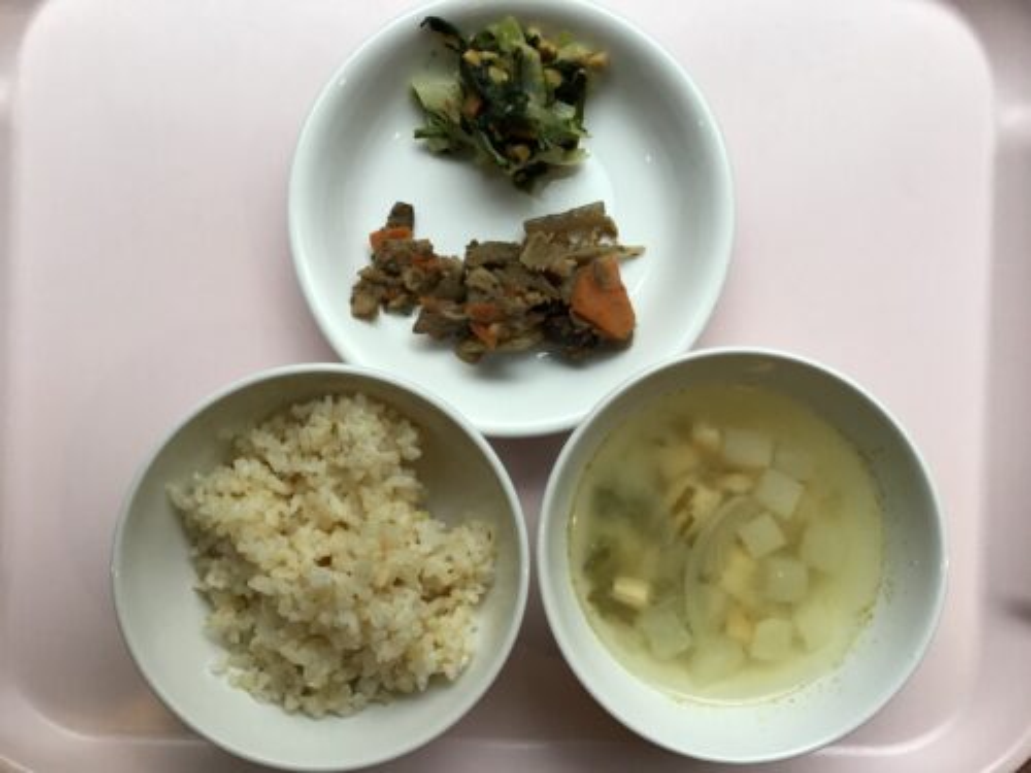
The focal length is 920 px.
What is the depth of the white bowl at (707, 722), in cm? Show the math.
Endpoints: (741, 347), (741, 764)
Physical span: about 13.8 cm
Span in pixels = 764 - 347 = 417 px
Depth = focal length * physical span / span in pixels = 920 * 13.8 / 417 = 30.4 cm
